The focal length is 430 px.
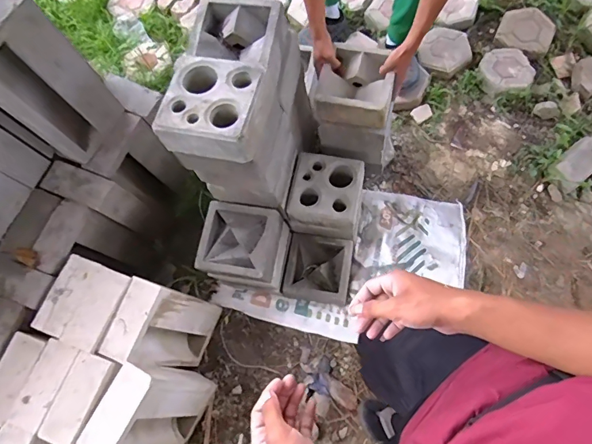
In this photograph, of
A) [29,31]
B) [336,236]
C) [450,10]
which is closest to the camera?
[29,31]

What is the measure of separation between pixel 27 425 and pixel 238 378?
563 millimetres

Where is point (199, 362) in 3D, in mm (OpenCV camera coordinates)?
(-308, 457, 1413)

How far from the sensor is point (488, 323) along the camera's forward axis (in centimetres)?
42.8

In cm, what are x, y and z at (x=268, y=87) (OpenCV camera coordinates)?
(-5.9, -30.1, 96.4)

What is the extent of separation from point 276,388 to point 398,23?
130.3 cm

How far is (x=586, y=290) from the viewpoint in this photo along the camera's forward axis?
53.59 inches

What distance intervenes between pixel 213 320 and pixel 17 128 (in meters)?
0.775

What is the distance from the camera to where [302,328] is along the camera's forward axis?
1.405m

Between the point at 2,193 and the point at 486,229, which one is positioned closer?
the point at 2,193

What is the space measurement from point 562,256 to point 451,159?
49.9 centimetres

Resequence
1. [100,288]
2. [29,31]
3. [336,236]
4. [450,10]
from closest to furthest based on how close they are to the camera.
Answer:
1. [29,31]
2. [100,288]
3. [336,236]
4. [450,10]

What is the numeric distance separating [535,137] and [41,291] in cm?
162.0

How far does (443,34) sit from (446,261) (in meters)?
0.893

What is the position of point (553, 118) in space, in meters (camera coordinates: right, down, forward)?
(0.921, -0.371, 1.459)

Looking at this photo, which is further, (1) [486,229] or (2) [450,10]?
(2) [450,10]

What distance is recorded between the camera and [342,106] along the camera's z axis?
1.157 meters

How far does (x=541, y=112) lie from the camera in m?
1.474

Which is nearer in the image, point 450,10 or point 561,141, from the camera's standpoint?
point 561,141

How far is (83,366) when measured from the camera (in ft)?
3.557

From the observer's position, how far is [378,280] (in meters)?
0.525

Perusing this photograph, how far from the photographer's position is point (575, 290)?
136.1cm

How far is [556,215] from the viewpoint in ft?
4.608
